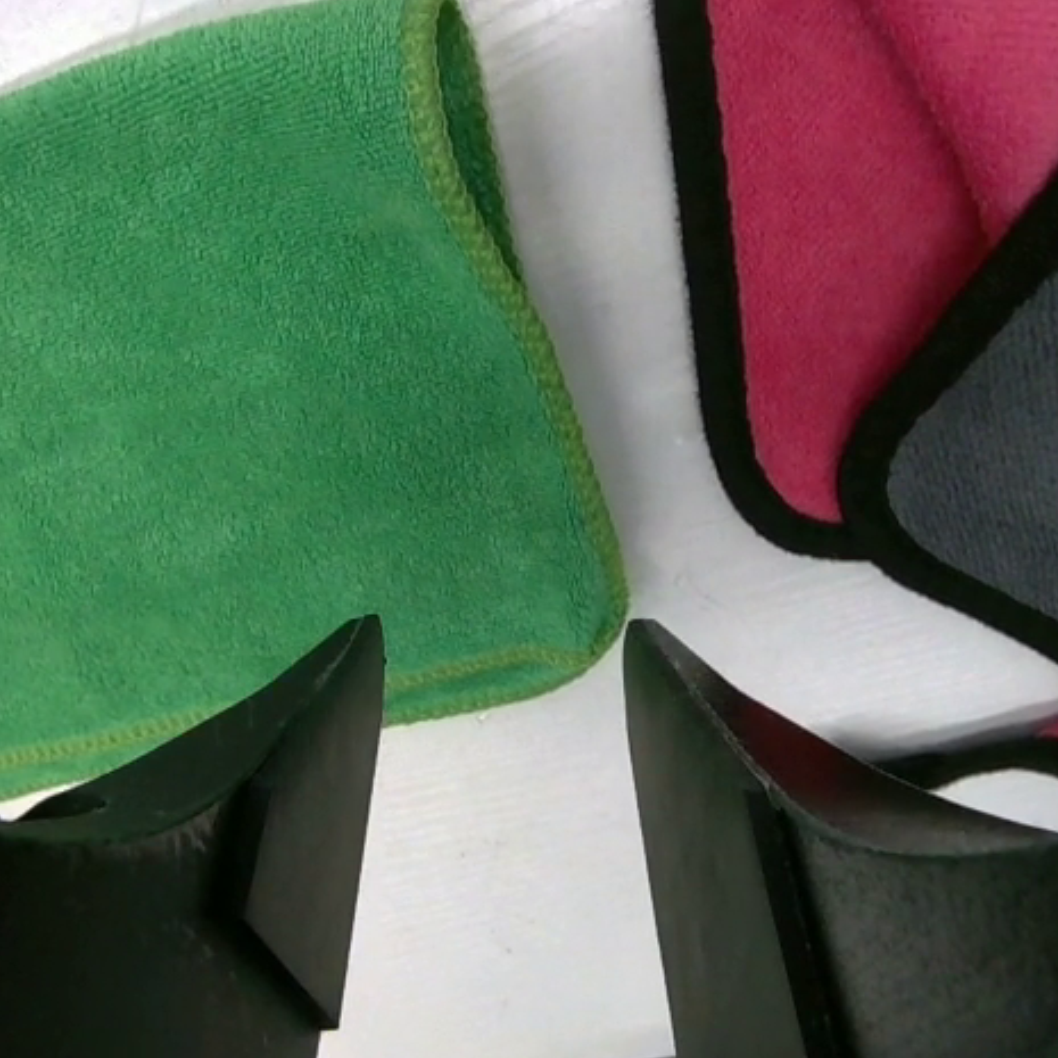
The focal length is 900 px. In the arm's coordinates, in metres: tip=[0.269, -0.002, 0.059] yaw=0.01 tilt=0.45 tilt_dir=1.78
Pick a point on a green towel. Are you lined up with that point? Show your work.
Green towel: at (160, 369)
Spot straight below the gripper: (522, 533)
Offset right in the picture ≈ -0.074 m
Offset up in the picture ≈ 0.033 m
Picture right, in the arm's axes = (cos(yaw), sin(yaw)) = (cos(0.01), sin(0.01)) = (1.000, 0.010)
Picture up, in the arm's axes = (-sin(yaw), cos(yaw)) = (-0.010, 1.000)
Move = offset right × picture right + offset up × picture up = -0.074 × (1.000, 0.010) + 0.033 × (-0.010, 1.000) = (-0.074, 0.032) m
Target = tip + move = (0.269, -0.002) + (-0.074, 0.032) = (0.195, 0.030) m
Distance to move = √((-0.074)² + 0.032²) = 0.081 m
Lined up (within 0.02 m)? 0.081 ≥ 0.02, so no
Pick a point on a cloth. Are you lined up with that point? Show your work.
Cloth: at (897, 108)
Spot straight below the gripper: (522, 533)
Offset right in the picture ≈ 0.063 m
Offset up in the picture ≈ 0.081 m
Picture right, in the arm's axes = (cos(yaw), sin(yaw)) = (cos(0.01), sin(0.01)) = (1.000, 0.010)
Picture up, in the arm's axes = (-sin(yaw), cos(yaw)) = (-0.010, 1.000)
Move = offset right × picture right + offset up × picture up = 0.063 × (1.000, 0.010) + 0.081 × (-0.010, 1.000) = (0.062, 0.082) m
Target = tip + move = (0.269, -0.002) + (0.062, 0.082) = (0.331, 0.080) m
Distance to move = √(0.062² + 0.082²) = 0.103 m
Lined up (within 0.02 m)? 0.103 ≥ 0.02, so no
